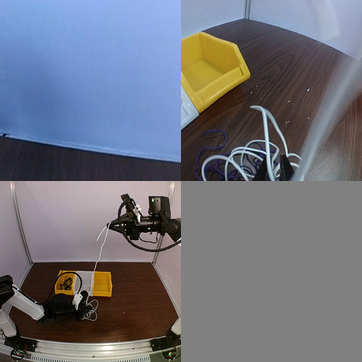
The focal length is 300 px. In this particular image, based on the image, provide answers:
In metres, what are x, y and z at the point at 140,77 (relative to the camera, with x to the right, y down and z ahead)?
(0.137, -0.035, 0.815)

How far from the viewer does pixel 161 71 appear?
2.647 ft

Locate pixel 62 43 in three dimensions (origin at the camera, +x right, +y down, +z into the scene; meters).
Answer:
(-0.071, -0.120, 0.754)

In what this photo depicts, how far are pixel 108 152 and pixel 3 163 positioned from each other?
1.075 ft

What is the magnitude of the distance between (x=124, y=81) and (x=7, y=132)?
0.391 meters

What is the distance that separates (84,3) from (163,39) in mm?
224

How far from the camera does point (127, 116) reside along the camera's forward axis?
34.85 inches

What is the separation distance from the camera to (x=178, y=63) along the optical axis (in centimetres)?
79.5

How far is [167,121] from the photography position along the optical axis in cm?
90.2

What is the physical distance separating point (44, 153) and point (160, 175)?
346mm

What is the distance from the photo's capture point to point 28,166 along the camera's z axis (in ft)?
2.486

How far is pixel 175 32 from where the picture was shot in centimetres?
74.7

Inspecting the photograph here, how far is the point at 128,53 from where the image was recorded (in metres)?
0.773

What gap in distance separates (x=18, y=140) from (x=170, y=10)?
1.792ft

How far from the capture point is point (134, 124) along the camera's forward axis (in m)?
0.901

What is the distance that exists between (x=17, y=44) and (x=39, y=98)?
175 millimetres

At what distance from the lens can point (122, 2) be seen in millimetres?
701

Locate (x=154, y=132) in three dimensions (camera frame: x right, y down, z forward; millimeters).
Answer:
(201, 131, 921)
